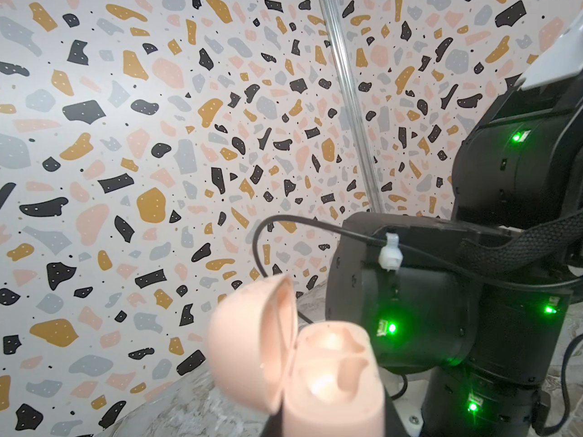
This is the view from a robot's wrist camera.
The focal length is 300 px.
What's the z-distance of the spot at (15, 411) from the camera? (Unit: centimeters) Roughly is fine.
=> I'd estimate 54 cm.
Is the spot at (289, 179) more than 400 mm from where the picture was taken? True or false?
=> true
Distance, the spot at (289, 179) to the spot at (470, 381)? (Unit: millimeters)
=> Somewhere around 720 mm.
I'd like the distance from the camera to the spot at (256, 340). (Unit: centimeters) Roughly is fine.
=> I'd estimate 7 cm.
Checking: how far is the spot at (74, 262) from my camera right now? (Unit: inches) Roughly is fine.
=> 23 in, roughly.
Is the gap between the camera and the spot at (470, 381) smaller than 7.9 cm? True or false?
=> false
